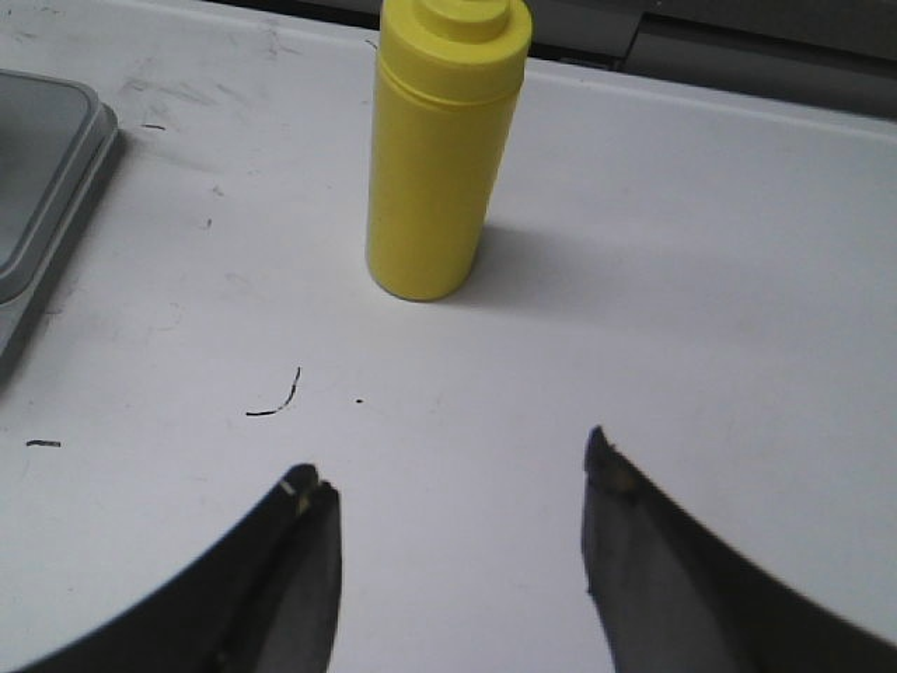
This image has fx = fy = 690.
left or right from the jaws to the scale at 58,129 ... left
finger-to-bottle at 450,55 gap ... 19 cm
fingers to the scale at 58,129 forward along the gripper's axis ... 29 cm
